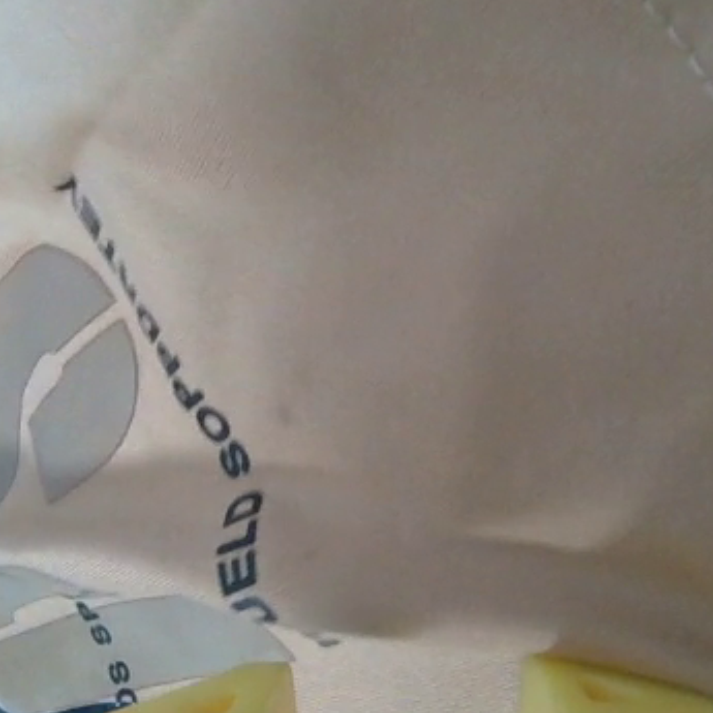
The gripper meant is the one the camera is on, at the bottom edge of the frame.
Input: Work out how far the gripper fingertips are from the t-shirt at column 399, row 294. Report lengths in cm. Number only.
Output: 4.7
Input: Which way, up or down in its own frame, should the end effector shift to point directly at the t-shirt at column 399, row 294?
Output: up
